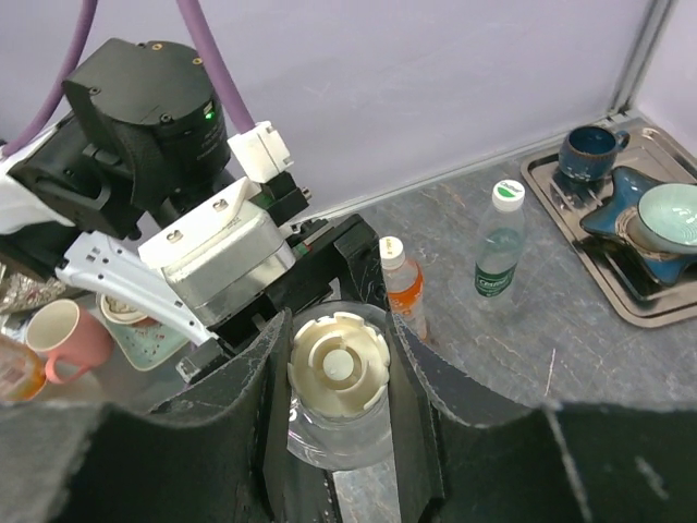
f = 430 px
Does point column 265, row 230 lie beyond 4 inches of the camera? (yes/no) yes
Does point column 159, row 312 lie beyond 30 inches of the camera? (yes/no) no
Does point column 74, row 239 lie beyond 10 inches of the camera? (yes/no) yes
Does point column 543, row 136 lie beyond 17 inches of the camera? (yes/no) yes
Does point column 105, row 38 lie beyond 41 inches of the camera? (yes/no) no
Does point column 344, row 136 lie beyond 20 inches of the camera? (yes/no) yes
